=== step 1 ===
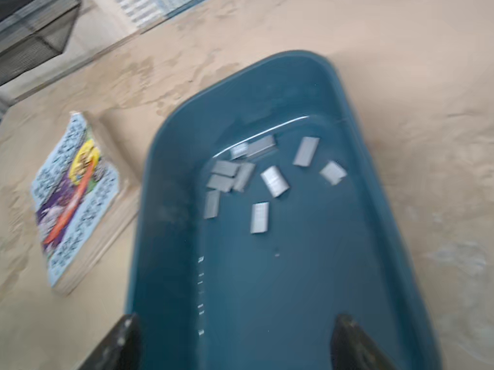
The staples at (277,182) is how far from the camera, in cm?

approximately 27.3 cm

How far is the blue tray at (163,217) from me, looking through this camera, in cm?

approximately 26.4 cm

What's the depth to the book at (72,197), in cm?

approximately 37.9 cm

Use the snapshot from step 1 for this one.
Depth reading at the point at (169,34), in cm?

approximately 50.8 cm

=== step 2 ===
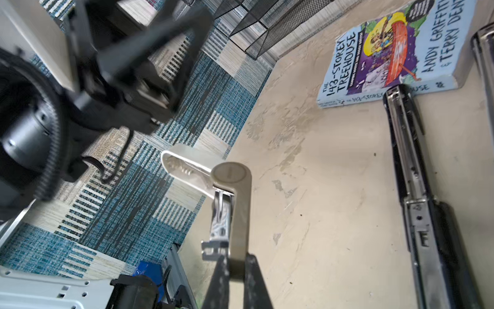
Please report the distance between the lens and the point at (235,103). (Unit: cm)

approximately 78.1 cm

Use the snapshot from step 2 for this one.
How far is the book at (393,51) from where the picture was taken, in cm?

approximately 29.5 cm

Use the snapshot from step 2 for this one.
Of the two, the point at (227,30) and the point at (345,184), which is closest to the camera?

the point at (345,184)

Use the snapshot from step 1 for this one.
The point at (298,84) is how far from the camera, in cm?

approximately 27.9 cm

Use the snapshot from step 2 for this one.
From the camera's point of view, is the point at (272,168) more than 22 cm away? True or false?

true

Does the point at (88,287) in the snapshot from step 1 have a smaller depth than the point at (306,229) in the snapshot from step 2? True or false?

false

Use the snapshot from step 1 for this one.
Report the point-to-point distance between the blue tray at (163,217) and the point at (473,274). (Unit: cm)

approximately 20.6 cm

